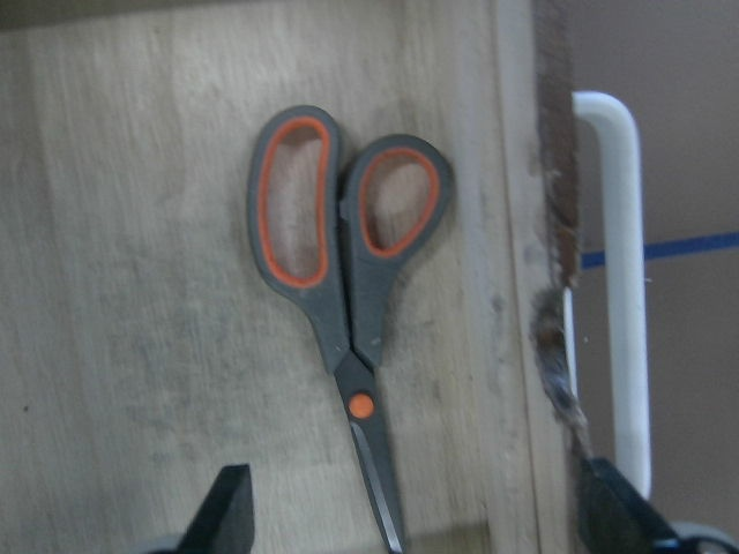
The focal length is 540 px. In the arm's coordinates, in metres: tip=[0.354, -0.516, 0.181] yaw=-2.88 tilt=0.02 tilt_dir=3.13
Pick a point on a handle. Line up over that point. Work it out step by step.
Handle: pixel (316, 293)
Spot straight below the gripper: (398, 398)
Error right in the image ~ -0.032 m
Error up in the image ~ 0.048 m
Image right, in the arm's axes = (cos(yaw), sin(yaw)) = (cos(-2.88), sin(-2.88)) = (-0.966, -0.259)
Image up, in the arm's axes = (-sin(yaw), cos(yaw)) = (0.259, -0.966)
Move = error right * image right + error up * image up = -0.032 * (-0.966, -0.259) + 0.048 * (0.259, -0.966) = (0.043, -0.038) m
Goal = tip + move = (0.354, -0.516) + (0.043, -0.038) = (0.397, -0.554) m
Length of the move = sqrt(0.043**2 + (-0.038)**2) = 0.057 m
Lined up already (within 0.02 m)? 0.057 >= 0.02, so no
